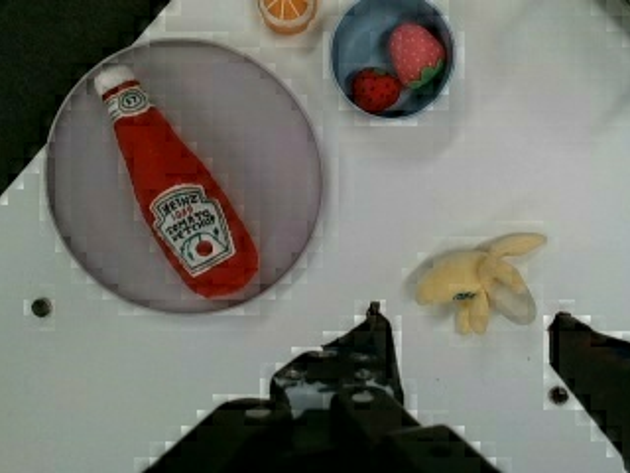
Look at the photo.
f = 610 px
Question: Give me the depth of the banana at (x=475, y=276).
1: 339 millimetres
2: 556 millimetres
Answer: 2

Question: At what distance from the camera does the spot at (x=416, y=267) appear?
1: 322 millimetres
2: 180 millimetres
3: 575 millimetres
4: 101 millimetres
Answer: 3

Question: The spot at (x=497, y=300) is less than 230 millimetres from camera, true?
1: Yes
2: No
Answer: 2

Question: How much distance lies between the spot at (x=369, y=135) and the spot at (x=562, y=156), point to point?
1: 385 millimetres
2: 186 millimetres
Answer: 2

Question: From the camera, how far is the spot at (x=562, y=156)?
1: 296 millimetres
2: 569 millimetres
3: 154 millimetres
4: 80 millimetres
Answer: 2

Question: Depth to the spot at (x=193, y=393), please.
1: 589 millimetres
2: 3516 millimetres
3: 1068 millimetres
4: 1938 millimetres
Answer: 1

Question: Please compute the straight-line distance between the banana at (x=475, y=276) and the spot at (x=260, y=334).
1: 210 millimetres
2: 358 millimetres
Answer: 1

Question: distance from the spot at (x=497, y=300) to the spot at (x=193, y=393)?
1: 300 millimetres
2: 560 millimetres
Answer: 1

